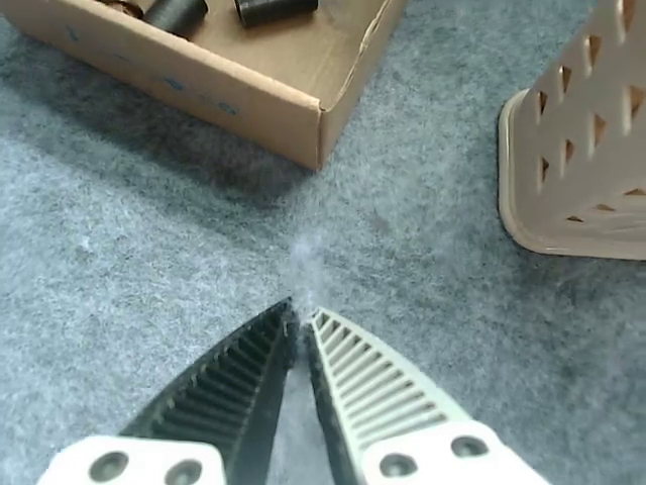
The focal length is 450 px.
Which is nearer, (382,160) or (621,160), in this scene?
(621,160)

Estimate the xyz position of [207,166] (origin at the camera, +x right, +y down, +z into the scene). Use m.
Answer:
(-0.049, -0.032, 0.194)

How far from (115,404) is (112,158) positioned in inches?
3.92

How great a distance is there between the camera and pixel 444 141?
7.80 inches

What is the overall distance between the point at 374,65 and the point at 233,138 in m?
0.070

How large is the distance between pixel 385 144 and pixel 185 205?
0.291 ft

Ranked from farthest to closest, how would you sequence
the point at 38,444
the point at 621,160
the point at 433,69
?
the point at 433,69
the point at 38,444
the point at 621,160

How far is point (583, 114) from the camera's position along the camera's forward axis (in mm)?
140

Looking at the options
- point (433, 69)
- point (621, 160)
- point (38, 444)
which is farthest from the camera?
point (433, 69)

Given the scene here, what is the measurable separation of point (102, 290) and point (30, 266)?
0.031 meters

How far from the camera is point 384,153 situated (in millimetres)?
197

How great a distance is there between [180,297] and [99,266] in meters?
0.035

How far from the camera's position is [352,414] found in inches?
3.59

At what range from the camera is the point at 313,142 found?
16.5 centimetres

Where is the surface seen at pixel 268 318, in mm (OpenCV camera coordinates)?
(-16, 22, 131)

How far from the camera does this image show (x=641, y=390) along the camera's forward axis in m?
0.177

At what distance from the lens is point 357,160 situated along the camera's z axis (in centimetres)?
19.6

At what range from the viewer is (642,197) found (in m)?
0.128

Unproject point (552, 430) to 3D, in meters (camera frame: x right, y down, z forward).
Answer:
(0.087, 0.072, 0.174)

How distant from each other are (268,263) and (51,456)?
4.19 inches

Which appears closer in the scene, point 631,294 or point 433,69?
point 631,294

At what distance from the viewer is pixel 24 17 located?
7.23 inches

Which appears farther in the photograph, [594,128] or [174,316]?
[174,316]
